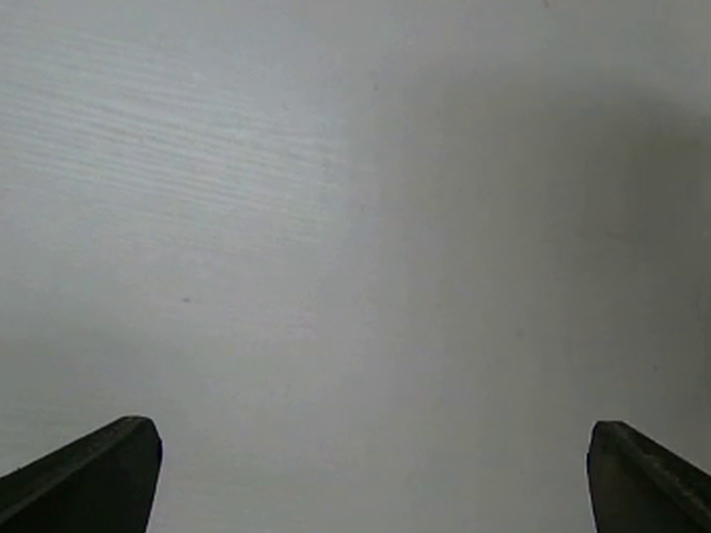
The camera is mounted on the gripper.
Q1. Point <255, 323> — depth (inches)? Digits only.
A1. 17.8

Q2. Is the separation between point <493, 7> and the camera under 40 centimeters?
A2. no

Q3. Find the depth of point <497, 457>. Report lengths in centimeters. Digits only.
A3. 49.9

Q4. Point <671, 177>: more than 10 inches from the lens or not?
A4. yes

